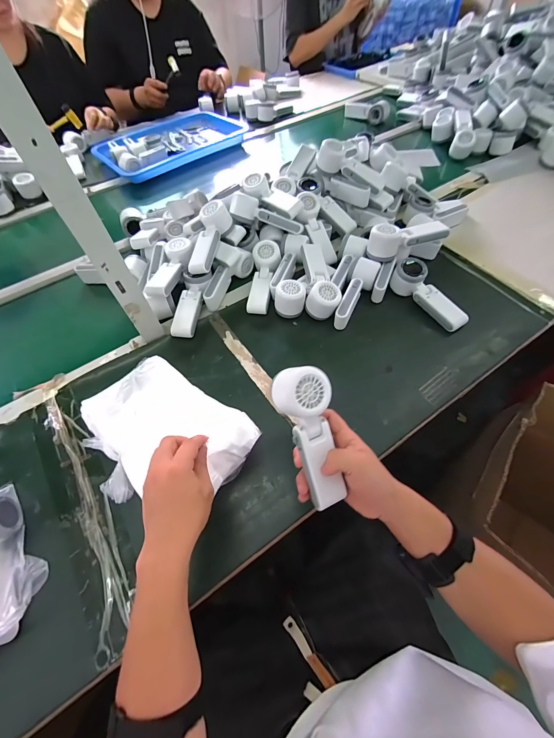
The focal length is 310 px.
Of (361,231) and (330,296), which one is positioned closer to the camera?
(330,296)

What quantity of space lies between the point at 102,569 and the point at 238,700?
0.286 m

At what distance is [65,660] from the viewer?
352 millimetres

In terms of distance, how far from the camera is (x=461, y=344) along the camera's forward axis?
0.584 metres

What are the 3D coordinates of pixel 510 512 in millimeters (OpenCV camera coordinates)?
(862, 529, 1142)

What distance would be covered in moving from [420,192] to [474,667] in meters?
0.916

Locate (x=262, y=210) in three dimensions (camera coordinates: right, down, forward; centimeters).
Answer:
(-3.0, -34.2, 66.7)

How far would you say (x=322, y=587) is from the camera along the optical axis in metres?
0.517

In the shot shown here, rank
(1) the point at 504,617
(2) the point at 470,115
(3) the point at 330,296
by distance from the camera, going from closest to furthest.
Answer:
(1) the point at 504,617
(3) the point at 330,296
(2) the point at 470,115

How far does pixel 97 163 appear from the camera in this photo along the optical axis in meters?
1.106

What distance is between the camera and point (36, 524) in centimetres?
43.7

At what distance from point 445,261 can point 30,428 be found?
87.6cm

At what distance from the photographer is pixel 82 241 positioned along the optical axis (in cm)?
40.6

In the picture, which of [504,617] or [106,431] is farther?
[106,431]

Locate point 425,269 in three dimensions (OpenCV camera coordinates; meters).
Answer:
(0.289, -0.193, 0.604)

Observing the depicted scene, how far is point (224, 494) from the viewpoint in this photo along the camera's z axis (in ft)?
1.435

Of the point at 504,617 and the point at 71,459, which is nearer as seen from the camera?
the point at 504,617

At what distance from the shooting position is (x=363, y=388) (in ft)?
2.020

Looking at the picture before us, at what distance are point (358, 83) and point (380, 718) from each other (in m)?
1.910

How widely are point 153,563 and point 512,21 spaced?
1.841 meters

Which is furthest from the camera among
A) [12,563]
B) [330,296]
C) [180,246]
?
[180,246]

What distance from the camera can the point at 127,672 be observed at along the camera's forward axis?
0.272 m

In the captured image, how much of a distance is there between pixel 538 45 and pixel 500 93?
0.258 metres
